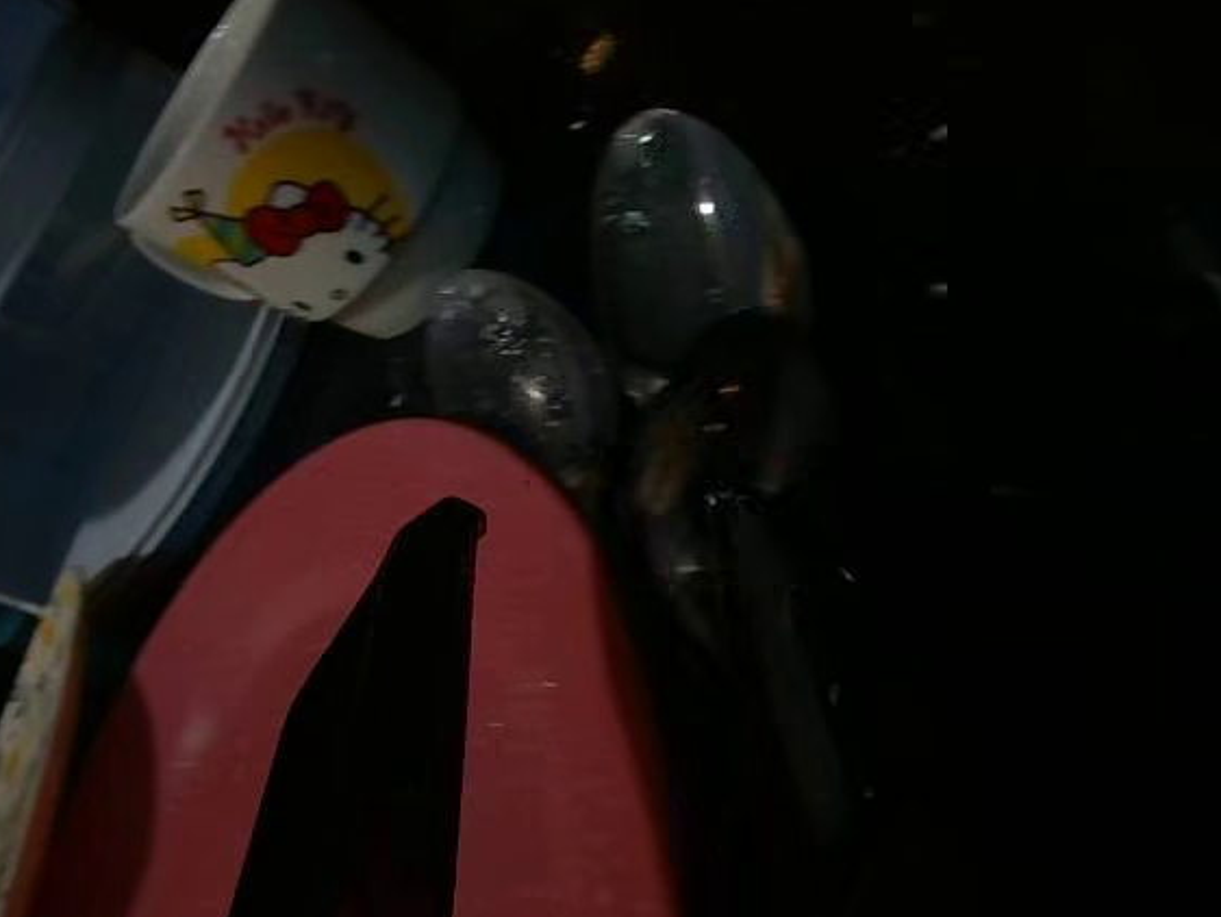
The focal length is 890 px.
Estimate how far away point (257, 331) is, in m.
0.31
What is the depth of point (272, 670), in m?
0.23
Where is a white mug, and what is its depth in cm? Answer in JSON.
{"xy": [305, 148], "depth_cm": 20.9}
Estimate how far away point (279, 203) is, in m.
0.21
